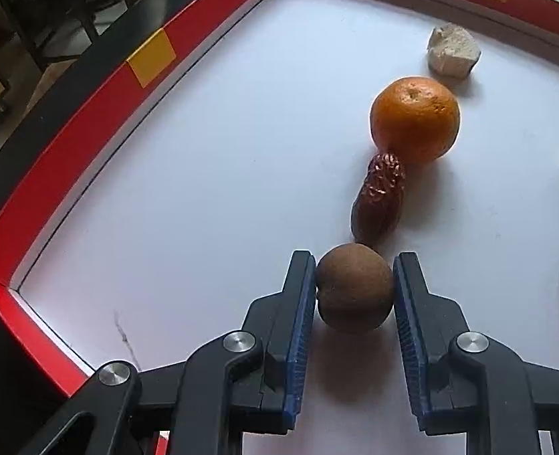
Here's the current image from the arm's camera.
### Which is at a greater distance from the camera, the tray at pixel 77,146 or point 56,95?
Point 56,95

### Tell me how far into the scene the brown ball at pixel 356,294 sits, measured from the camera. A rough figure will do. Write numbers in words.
One hundred eleven millimetres

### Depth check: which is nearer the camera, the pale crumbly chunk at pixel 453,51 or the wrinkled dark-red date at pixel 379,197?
The wrinkled dark-red date

